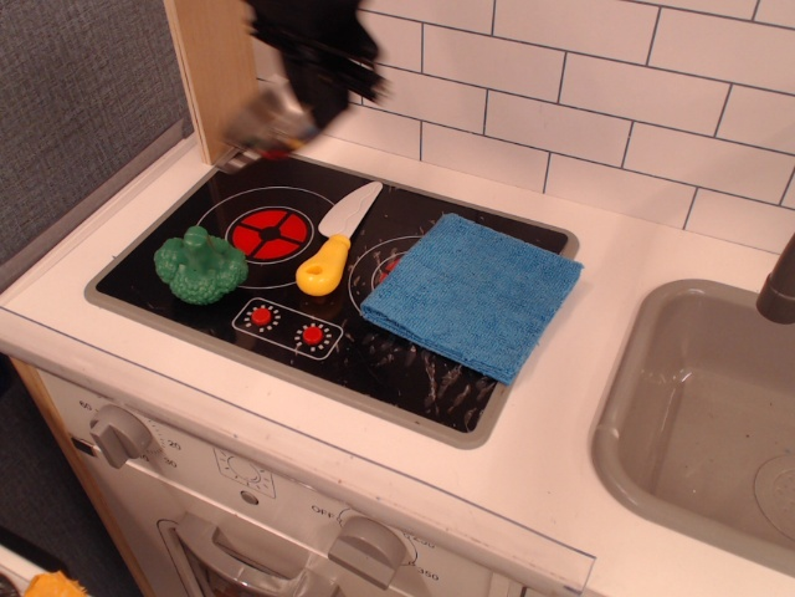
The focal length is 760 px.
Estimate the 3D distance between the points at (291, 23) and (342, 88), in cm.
5.4
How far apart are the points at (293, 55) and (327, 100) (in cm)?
3.1
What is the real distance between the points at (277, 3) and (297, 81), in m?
0.050
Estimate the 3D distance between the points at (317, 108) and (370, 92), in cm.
4.9
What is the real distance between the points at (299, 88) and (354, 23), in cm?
5.8
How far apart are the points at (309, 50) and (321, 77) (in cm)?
2.1
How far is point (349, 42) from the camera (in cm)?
39.2
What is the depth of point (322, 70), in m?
0.409
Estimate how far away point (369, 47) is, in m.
0.388
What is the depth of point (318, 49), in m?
0.410
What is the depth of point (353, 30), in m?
0.397
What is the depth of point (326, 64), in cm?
40.8
